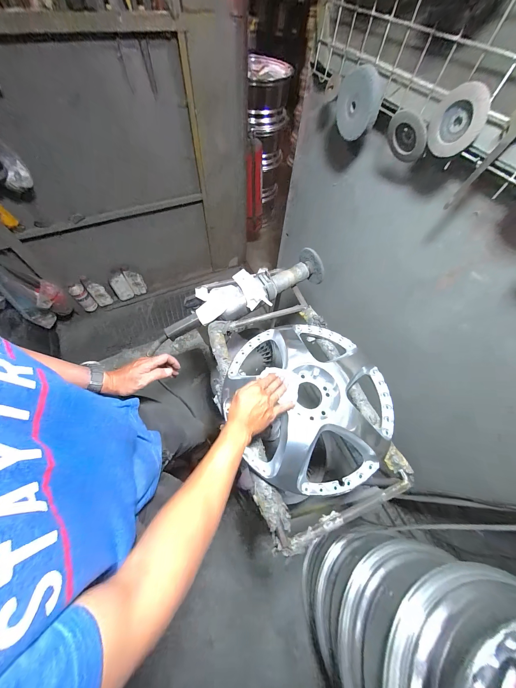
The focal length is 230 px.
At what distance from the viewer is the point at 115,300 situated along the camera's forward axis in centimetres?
148.3

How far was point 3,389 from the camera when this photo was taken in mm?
203

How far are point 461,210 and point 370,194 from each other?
281 mm

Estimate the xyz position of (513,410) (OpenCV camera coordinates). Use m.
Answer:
(0.631, 0.163, 0.575)

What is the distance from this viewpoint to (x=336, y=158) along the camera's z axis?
2.365 ft

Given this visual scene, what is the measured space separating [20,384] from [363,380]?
666mm

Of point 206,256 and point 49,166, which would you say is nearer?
point 49,166

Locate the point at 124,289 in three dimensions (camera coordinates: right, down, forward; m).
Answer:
(-0.831, -0.342, 1.449)

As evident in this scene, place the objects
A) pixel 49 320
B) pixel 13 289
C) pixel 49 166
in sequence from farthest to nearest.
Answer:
pixel 49 320, pixel 13 289, pixel 49 166

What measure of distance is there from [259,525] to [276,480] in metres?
0.705

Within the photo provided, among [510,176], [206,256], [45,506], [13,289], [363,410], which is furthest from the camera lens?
[206,256]

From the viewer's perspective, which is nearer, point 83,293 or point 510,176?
point 510,176

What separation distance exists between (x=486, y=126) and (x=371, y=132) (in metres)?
0.271

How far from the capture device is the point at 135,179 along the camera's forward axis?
1.102 meters

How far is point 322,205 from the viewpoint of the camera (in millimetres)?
851

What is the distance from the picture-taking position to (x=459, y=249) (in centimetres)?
54.0

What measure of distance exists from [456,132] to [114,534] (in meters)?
0.834

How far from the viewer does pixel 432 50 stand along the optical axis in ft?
1.391

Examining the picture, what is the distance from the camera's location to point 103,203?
3.581 feet

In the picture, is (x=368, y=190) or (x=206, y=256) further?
(x=206, y=256)

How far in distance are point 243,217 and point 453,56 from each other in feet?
4.345

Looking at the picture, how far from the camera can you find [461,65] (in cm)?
41.5

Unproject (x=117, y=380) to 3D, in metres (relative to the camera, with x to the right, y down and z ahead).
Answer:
(-0.292, 0.076, 0.485)
